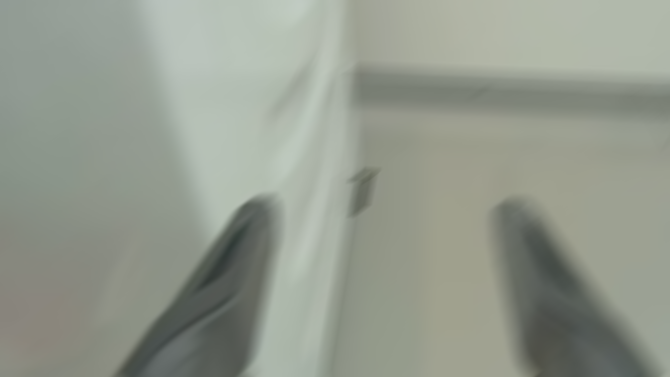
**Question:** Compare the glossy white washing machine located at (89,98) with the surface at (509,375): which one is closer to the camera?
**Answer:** The glossy white washing machine located at (89,98), I think.

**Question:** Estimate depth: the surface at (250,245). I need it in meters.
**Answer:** Somewhere near 0.094 meters.

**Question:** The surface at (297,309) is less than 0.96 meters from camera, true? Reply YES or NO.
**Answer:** YES

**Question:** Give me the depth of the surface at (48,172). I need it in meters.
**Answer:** The camera is 0.226 meters from the surface at (48,172).

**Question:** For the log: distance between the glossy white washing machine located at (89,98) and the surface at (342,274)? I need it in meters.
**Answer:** It comes to 0.445 meters.

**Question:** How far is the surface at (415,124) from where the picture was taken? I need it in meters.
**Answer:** 0.834 meters or so.

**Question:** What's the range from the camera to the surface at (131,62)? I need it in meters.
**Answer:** About 0.189 meters.

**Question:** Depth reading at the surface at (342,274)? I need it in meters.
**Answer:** Approximately 0.617 meters.

